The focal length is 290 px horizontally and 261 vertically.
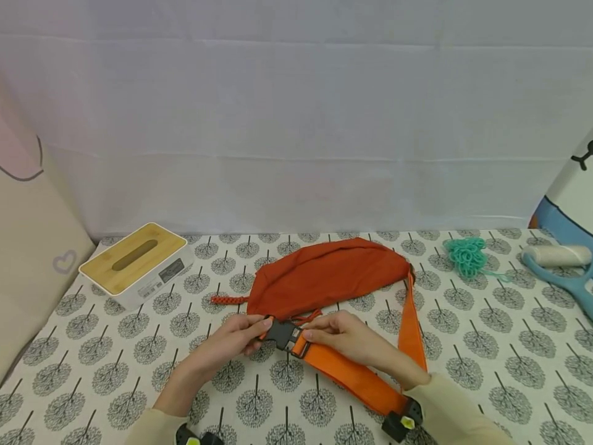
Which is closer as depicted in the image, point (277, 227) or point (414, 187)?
point (414, 187)

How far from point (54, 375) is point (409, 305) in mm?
567

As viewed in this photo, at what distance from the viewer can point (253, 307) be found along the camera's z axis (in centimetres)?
49.0

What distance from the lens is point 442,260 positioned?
0.59 m

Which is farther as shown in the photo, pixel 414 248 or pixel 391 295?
pixel 414 248

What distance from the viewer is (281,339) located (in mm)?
411

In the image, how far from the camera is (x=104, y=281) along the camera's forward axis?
0.50 meters

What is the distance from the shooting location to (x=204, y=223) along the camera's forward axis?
0.64m

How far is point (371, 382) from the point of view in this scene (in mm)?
382

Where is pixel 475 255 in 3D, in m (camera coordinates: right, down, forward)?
(0.333, 0.068, 0.547)

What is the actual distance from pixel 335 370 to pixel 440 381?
126 millimetres

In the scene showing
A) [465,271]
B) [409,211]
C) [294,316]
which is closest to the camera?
[294,316]

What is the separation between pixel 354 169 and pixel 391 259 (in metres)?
0.20

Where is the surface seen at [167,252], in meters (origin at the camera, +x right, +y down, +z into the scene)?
(-0.238, 0.061, 0.544)

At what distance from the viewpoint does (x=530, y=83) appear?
45.8cm

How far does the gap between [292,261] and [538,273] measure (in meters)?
0.46

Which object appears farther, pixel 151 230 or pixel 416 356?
pixel 151 230

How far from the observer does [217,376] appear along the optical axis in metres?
0.44

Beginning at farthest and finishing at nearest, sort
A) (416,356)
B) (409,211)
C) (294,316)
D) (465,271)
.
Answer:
(409,211) → (465,271) → (294,316) → (416,356)

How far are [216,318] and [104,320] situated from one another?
19.4cm

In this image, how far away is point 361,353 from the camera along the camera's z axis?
36.3cm

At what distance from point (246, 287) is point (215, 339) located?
188mm

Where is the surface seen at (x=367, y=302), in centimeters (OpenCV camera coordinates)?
(12.8, 15.9, 52.9)
